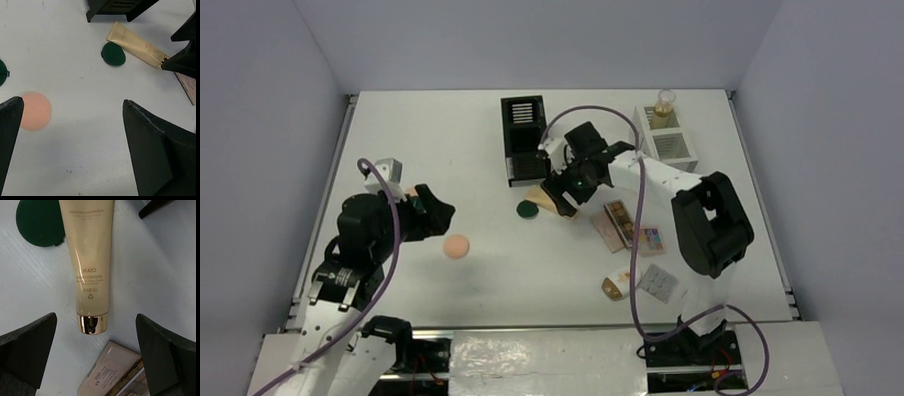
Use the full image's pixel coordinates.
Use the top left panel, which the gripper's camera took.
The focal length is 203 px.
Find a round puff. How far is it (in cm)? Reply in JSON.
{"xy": [35, 110], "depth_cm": 32.5}
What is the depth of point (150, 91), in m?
0.429
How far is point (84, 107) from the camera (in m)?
0.363
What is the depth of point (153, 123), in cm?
9.5
